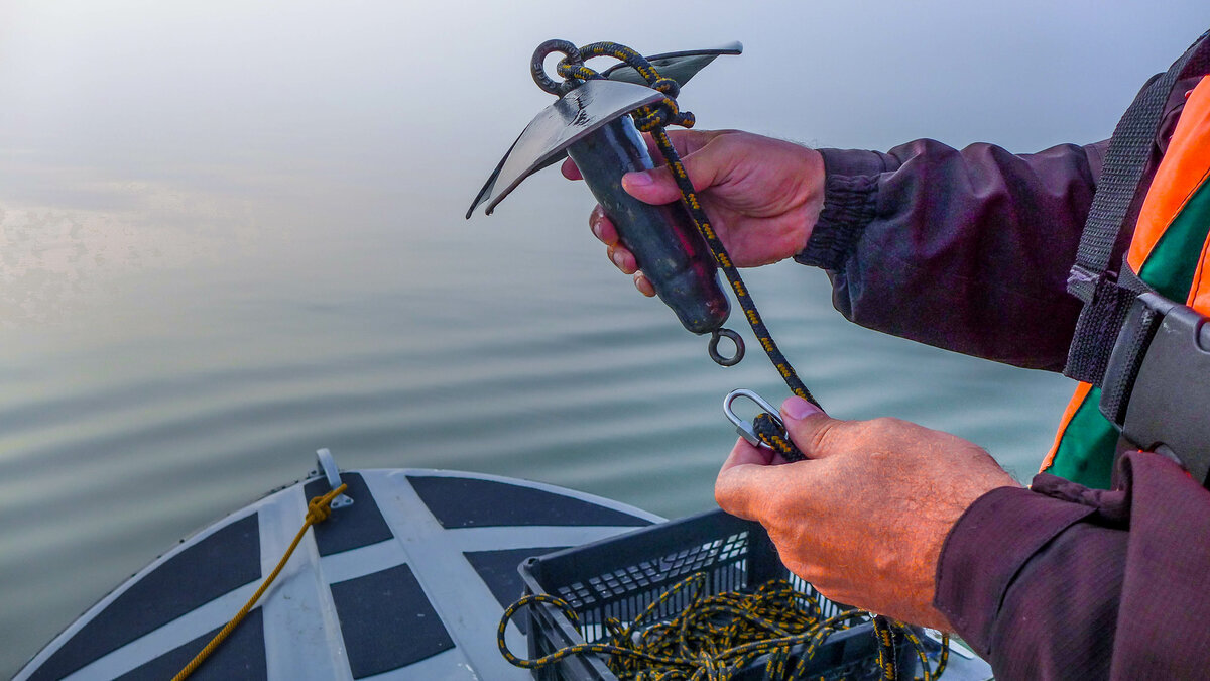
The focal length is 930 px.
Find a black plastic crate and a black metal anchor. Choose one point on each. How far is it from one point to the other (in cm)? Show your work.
Black plastic crate: at (660, 568), depth: about 79.4 cm
Black metal anchor: at (604, 168), depth: about 59.2 cm
Difference in the image plane: about 30.8 cm
Depth difference = 79.4 - 59.2 = 20.2 cm
Straight-line distance = sqrt(difference in the image plane^2 + depth difference^2) = sqrt(30.8^2 + 20.2^2) = 36.8 cm
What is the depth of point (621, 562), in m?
0.757
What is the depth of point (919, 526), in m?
0.440
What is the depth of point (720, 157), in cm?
68.5
